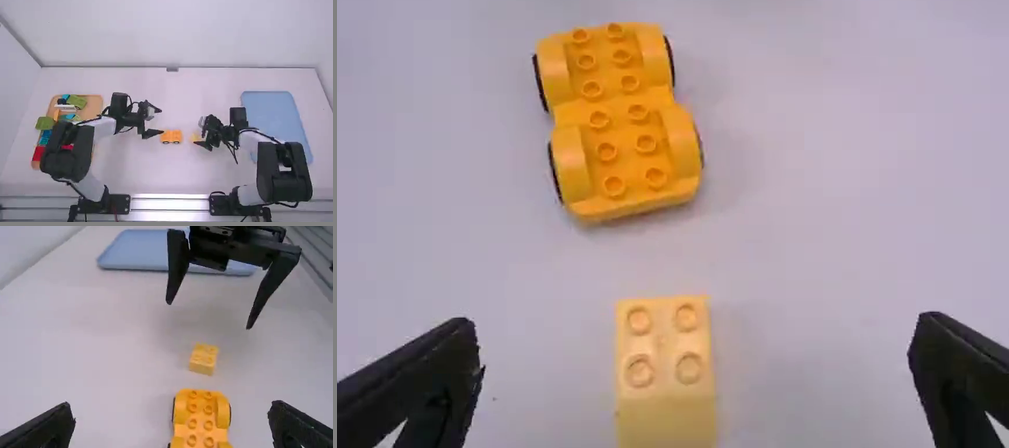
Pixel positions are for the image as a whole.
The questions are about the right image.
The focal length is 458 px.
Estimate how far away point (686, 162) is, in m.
0.18
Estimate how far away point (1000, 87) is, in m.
0.24
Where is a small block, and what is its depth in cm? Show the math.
Location: (668, 367)
Endpoints: (616, 372), (713, 372)
Span in pixels = 713 − 616 = 97 px
True span ≈ 3.1 cm
Depth = focal length × true span ÷ span in pixels = 458 × 3.1 ÷ 97 = 14.6 cm
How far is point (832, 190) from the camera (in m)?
0.20
